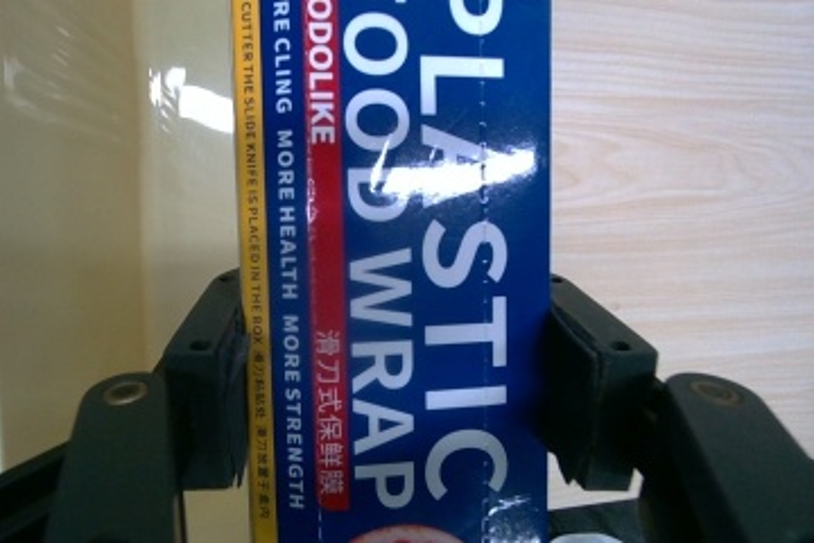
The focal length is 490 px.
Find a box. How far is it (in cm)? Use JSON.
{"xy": [392, 91], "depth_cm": 8.0}
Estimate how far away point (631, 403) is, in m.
0.074
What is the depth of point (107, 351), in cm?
22.2
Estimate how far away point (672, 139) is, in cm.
32.6
